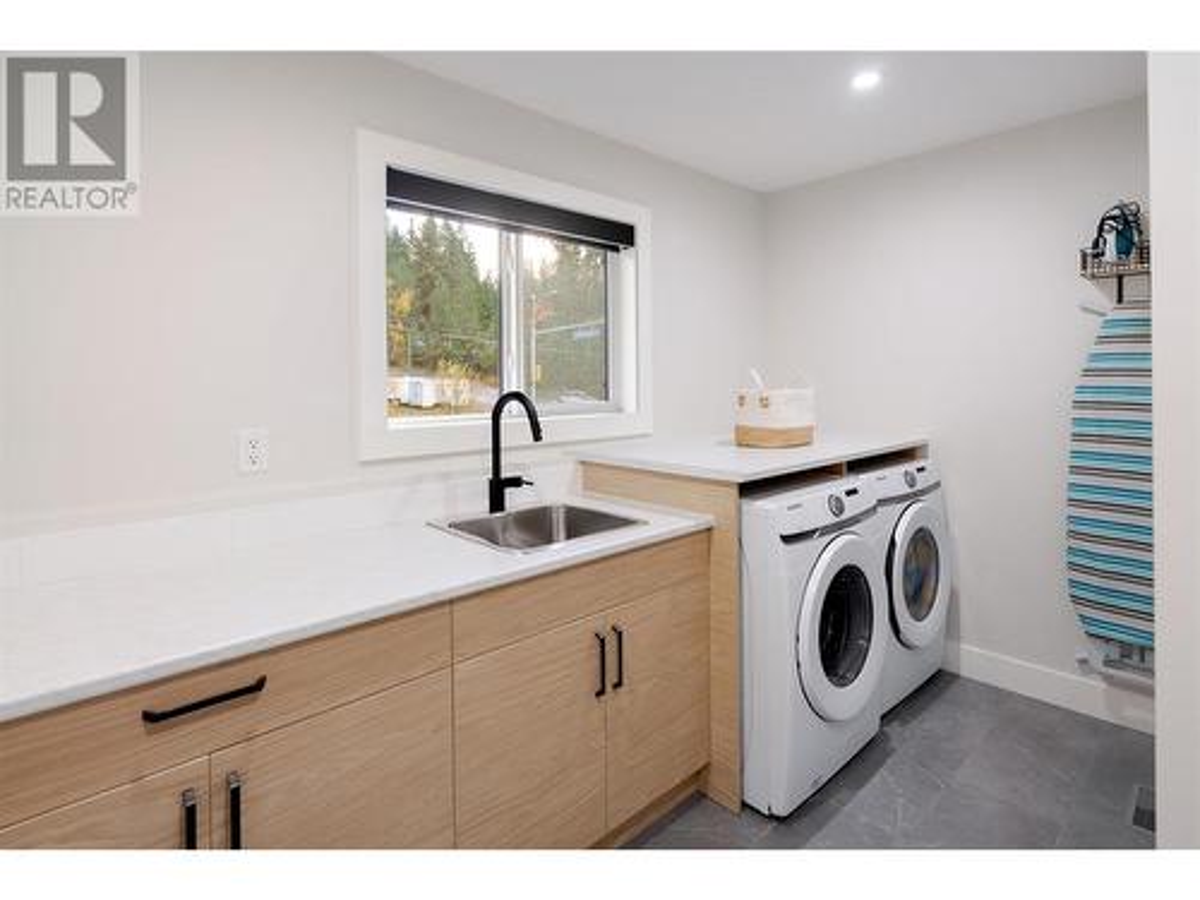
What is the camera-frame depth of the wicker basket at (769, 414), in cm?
240.2
